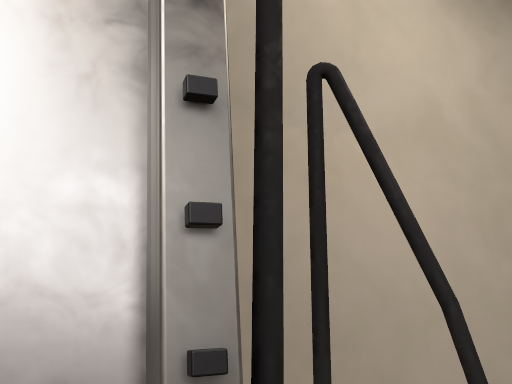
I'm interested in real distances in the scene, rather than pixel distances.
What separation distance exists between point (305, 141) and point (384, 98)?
1.375ft

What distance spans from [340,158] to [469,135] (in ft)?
2.117

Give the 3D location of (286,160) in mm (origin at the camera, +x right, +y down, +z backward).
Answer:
(103, -106, -1653)

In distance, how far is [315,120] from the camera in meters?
0.689

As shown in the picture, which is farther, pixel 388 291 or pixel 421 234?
pixel 388 291

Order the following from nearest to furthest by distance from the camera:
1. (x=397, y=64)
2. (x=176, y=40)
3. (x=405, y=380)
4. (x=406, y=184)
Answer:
(x=176, y=40)
(x=405, y=380)
(x=406, y=184)
(x=397, y=64)

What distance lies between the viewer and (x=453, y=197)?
1.883 meters

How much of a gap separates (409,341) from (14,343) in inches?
57.45

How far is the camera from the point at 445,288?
64.2 centimetres

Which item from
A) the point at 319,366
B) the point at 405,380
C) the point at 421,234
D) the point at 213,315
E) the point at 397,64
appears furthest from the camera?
the point at 397,64

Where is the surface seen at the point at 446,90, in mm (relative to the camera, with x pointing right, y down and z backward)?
(789, -421, -2032)

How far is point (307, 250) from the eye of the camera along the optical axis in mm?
1589

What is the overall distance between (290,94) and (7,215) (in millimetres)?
1385

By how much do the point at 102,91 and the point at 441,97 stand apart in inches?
70.11

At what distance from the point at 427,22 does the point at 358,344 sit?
54.74 inches

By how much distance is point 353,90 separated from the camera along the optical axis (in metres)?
1.847

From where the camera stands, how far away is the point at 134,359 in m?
0.451

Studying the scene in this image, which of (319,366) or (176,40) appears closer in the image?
(176,40)

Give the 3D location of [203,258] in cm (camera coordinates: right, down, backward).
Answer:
(-4.5, 5.8, -42.4)

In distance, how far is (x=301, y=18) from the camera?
6.071 feet

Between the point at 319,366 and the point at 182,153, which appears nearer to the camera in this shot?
the point at 182,153

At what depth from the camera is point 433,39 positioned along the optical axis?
2088 mm

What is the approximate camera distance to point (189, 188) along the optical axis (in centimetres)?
43.7
